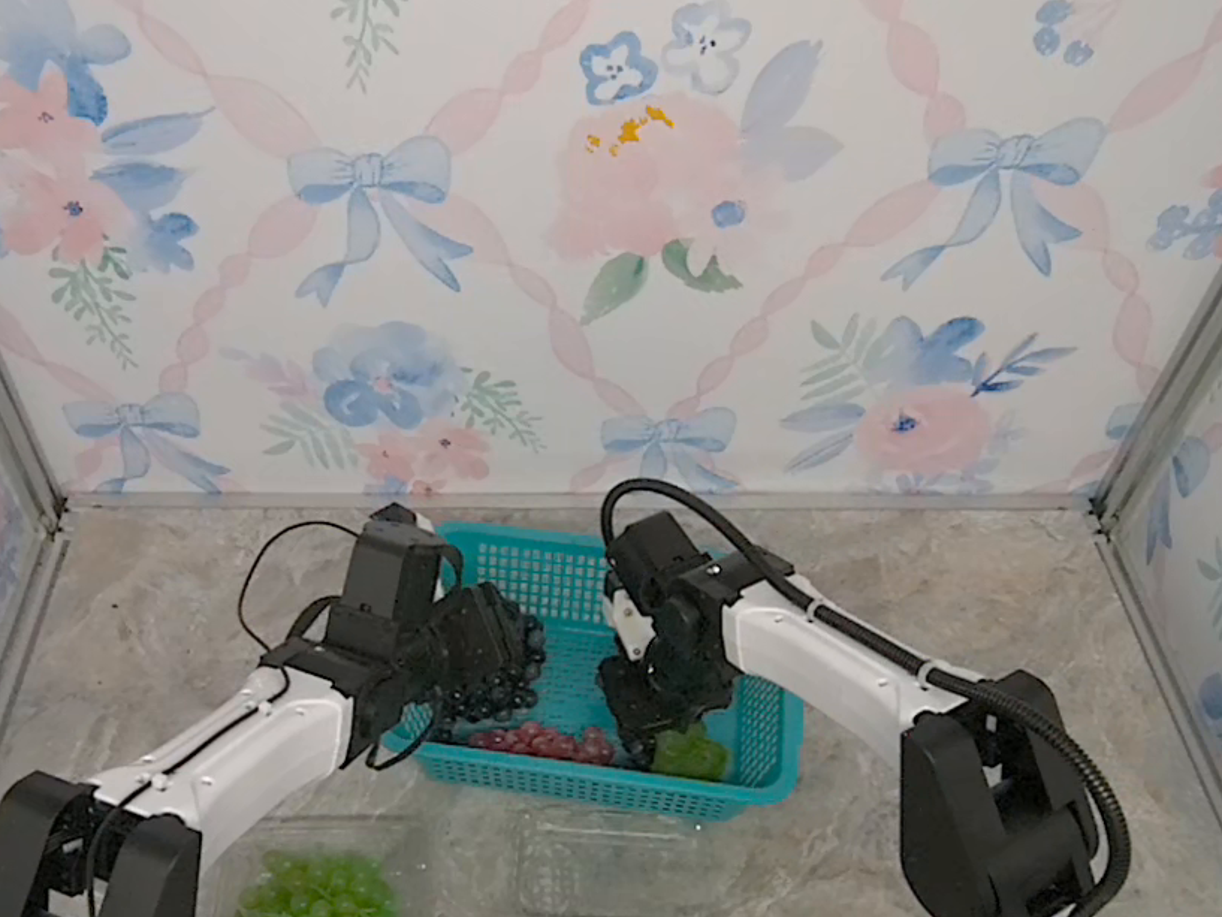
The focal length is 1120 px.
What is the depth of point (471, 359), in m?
1.125
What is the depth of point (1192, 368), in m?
1.095
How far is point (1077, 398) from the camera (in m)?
1.160
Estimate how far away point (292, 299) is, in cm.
107.3
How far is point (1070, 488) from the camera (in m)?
1.266
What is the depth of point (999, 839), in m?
0.598
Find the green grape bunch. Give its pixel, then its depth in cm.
(304, 914), 86.2 cm
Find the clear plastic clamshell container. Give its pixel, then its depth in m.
(302, 902), 0.871 m
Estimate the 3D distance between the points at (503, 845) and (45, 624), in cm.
52.8
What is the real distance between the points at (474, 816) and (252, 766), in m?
0.437
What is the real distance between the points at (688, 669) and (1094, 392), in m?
0.624
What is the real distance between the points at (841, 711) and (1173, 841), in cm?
50.0
